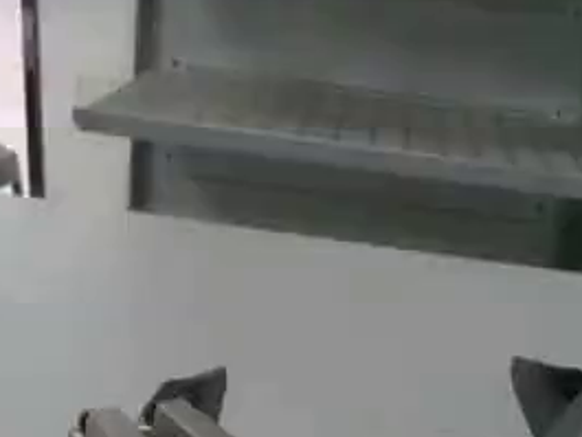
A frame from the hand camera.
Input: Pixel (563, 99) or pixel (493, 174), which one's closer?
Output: pixel (493, 174)
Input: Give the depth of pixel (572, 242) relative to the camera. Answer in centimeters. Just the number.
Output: 146
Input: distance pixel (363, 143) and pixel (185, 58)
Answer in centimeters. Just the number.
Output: 54
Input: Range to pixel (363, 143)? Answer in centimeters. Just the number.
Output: 116
